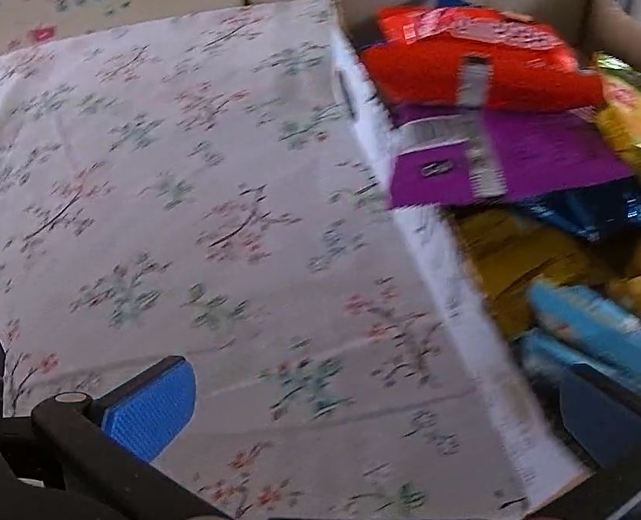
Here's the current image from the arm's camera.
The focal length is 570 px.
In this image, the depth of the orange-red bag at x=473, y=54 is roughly 21 cm.
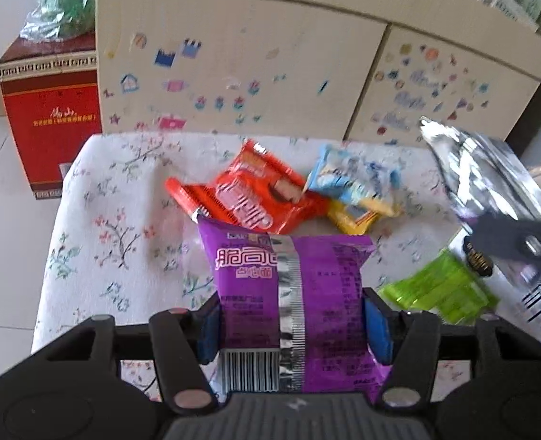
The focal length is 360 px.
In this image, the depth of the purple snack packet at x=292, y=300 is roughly 13 cm.
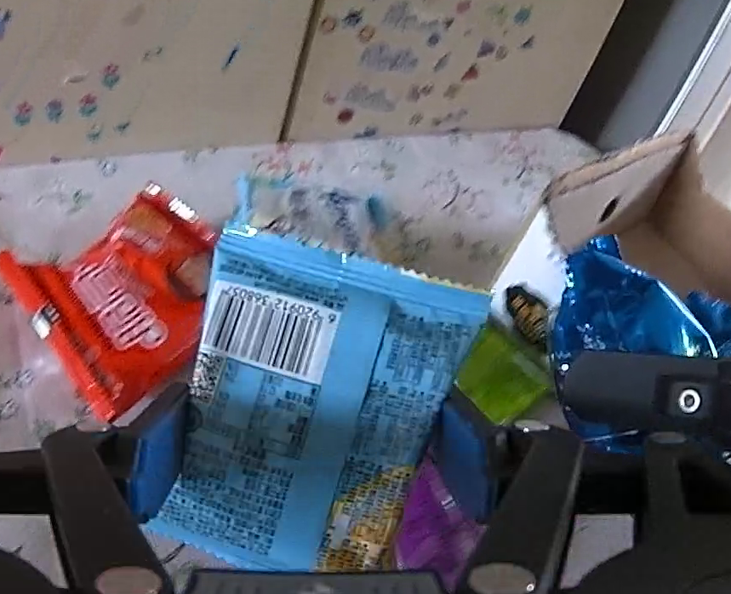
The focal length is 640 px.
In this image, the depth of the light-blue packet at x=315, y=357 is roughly 14 cm.
